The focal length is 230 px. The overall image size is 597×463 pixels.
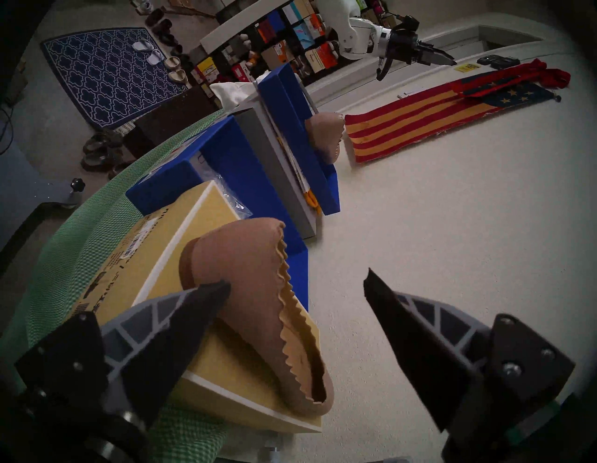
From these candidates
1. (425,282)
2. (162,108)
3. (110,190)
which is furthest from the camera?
(162,108)

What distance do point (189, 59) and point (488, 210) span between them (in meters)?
2.48

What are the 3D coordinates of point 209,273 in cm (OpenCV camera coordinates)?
(-5.3, 2.9, 13.6)

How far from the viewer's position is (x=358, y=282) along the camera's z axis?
45.2 centimetres

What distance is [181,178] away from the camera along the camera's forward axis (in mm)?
213

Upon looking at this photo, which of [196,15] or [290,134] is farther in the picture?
[196,15]

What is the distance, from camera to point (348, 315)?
0.41 m

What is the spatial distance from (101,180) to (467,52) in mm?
2632

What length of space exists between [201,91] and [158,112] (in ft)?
2.14

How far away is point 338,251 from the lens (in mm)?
532

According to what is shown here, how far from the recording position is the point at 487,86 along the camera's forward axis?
649mm

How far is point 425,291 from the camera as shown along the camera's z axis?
373 millimetres

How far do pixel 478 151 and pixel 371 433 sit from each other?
0.65 metres

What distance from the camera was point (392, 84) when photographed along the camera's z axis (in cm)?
118.9

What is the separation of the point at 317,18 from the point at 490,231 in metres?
1.96

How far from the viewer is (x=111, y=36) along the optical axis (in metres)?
1.16

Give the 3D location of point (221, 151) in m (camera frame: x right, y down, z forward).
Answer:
(-0.116, -0.118, 0.350)

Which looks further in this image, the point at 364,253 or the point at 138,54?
the point at 138,54

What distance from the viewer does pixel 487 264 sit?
34.3cm

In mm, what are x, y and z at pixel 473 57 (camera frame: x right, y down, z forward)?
(895, -849, 891)

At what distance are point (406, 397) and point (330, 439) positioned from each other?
5.06 inches

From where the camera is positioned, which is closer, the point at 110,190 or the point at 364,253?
the point at 364,253

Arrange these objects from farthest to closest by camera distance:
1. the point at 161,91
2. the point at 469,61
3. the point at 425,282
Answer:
the point at 161,91 > the point at 469,61 > the point at 425,282
